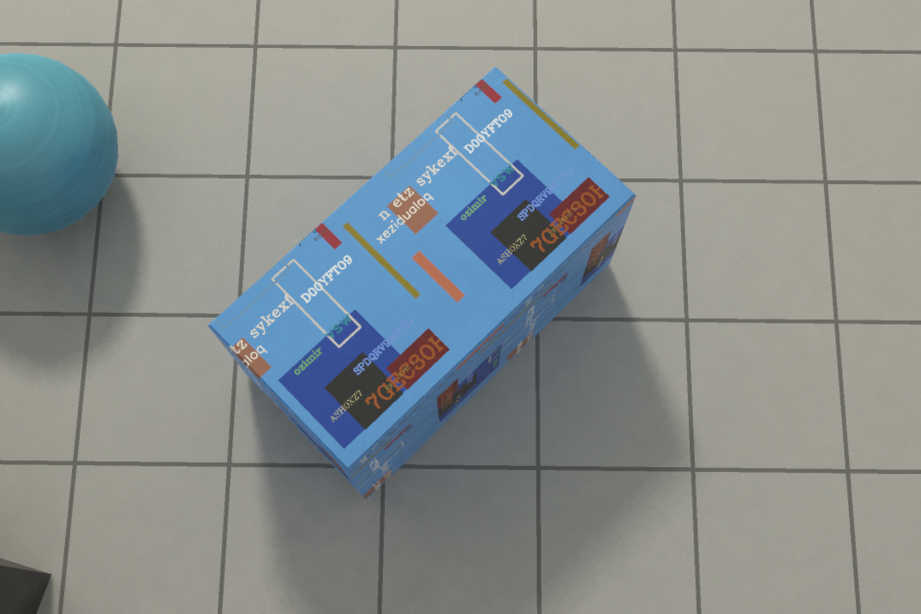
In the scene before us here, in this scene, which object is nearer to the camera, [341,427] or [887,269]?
[341,427]

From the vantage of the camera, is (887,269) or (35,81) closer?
(35,81)

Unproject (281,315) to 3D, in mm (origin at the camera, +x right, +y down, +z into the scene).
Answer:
(-57, 3, 382)

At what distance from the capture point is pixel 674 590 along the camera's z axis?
1.418 feet

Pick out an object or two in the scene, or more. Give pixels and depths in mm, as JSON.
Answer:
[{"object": "box", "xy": [428, 280], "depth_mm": 385}]

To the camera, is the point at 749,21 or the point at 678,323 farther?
the point at 749,21

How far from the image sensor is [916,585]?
43.3cm

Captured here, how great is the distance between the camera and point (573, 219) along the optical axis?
15.39 inches

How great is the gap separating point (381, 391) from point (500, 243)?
0.06 metres

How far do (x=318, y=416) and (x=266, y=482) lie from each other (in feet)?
0.27

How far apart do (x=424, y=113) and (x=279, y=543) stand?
17.8cm

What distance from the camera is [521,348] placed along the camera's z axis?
45.4 cm

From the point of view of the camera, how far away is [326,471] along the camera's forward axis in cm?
44.4

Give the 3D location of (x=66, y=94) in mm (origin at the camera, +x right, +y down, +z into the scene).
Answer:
(-139, -75, 424)

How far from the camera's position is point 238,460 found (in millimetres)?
445

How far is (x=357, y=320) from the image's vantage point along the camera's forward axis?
1.252 feet

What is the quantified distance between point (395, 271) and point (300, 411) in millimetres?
54

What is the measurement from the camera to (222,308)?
0.46 m
